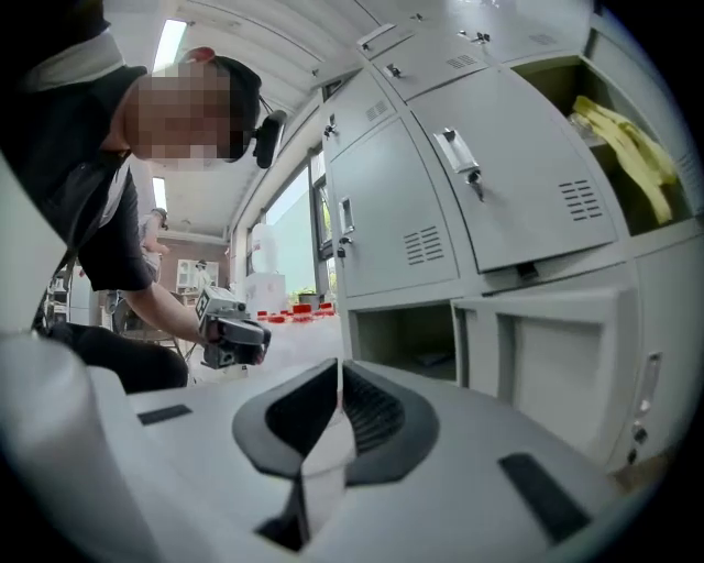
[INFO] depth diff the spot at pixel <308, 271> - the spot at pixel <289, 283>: -31.0 cm
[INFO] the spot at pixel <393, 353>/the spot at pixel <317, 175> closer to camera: the spot at pixel <393, 353>
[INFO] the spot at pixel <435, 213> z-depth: 27.9 cm
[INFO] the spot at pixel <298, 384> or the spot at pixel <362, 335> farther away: the spot at pixel <362, 335>
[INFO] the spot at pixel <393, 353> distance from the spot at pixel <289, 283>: 202.0 cm
